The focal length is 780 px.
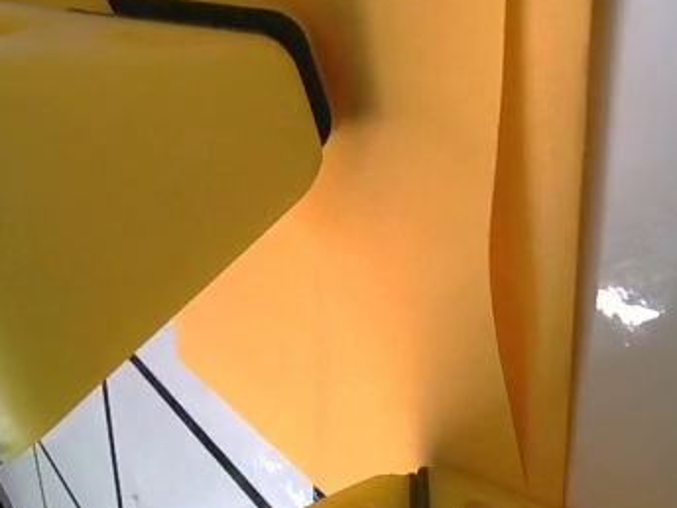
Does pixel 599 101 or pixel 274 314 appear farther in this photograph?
pixel 274 314

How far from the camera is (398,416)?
9.7cm

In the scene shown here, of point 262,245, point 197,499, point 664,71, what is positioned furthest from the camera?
point 197,499

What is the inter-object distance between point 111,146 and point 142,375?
0.414 ft

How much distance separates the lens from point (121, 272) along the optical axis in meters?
0.066

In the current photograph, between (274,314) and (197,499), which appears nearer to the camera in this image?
(274,314)

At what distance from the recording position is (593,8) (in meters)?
0.061

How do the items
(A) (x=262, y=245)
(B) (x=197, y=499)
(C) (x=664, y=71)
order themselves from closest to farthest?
(C) (x=664, y=71), (A) (x=262, y=245), (B) (x=197, y=499)

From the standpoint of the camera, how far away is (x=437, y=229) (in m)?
0.083

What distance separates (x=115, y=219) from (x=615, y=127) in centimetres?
4.2

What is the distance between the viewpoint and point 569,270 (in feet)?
0.227

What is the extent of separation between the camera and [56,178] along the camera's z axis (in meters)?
0.061

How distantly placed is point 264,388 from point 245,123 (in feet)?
0.213

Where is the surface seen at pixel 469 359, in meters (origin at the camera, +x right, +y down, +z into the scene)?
(0.014, 0.011, 0.084)

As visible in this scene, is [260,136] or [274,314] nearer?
[260,136]

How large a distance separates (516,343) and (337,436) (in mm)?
42

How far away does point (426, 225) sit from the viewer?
0.084 m

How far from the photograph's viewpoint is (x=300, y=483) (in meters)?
0.128

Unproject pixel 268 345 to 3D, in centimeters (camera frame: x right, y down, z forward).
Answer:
(-1.1, 1.4, 12.2)

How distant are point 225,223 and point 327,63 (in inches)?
1.09

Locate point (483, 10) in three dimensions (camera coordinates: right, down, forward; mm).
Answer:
(13, -22, 69)

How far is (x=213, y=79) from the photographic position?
6.9cm
